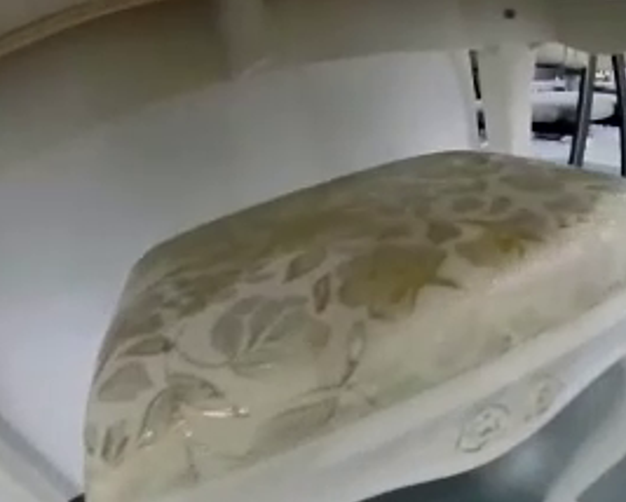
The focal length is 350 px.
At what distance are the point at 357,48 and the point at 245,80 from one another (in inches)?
7.02

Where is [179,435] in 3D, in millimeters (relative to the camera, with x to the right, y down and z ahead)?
(-44, 57, 97)

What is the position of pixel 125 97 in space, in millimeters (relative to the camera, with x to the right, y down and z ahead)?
(-204, -185, 382)

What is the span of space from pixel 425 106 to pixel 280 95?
26.3 centimetres

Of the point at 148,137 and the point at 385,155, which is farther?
the point at 385,155

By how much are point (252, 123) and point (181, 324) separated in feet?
1.314

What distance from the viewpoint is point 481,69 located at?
0.571 m

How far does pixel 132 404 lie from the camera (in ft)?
0.345

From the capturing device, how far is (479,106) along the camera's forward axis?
65.9 centimetres

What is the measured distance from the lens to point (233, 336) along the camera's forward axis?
10.7cm

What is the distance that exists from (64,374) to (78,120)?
311 mm

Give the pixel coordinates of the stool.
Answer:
[364, 310]

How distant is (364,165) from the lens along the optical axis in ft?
1.858

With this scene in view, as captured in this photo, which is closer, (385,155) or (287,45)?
(287,45)

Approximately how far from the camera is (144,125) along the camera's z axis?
401 millimetres

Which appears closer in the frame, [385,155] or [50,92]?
[50,92]

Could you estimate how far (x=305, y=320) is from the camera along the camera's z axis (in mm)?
109

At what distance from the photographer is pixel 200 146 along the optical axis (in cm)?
44.0
